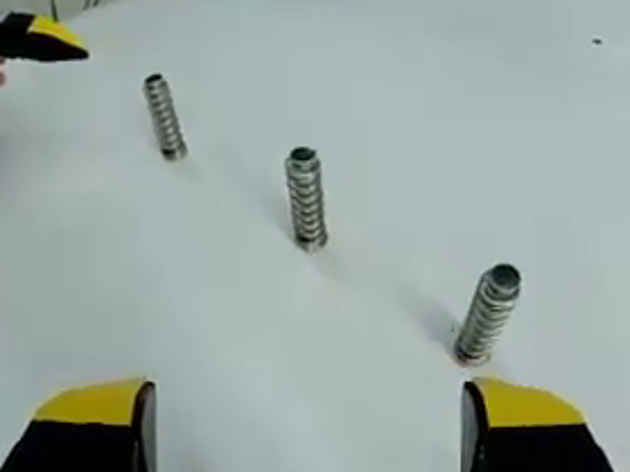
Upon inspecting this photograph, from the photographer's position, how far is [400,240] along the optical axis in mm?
245

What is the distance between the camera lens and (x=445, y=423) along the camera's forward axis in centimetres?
17.9

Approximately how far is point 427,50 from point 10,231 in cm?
35.5

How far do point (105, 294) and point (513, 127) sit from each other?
276mm

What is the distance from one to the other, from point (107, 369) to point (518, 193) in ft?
0.78

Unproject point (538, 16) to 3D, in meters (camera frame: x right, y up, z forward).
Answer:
(0.241, 0.224, 0.428)

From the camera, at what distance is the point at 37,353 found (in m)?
0.21

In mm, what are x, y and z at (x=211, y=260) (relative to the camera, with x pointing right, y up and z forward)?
(-54, -13, 244)

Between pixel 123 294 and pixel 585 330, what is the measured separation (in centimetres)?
22.9

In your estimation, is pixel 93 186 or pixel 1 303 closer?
pixel 1 303

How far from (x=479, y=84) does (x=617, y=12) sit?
300mm

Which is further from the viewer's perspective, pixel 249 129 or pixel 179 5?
pixel 179 5

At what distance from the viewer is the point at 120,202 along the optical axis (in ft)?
0.91

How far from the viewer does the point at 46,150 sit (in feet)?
1.05

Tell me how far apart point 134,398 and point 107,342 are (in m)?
0.13

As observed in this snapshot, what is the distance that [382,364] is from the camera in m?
0.20

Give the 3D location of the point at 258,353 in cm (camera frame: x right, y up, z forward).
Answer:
(-2.4, -5.2, 20.7)

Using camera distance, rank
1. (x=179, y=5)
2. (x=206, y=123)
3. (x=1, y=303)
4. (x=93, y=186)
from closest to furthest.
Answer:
(x=1, y=303) < (x=93, y=186) < (x=206, y=123) < (x=179, y=5)

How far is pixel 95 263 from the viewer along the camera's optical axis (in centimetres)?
24.6

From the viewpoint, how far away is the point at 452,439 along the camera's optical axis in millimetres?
174

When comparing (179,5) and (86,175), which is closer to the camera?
(86,175)

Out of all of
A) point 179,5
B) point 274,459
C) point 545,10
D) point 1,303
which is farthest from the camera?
point 179,5

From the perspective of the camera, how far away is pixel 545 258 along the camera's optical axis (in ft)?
0.75
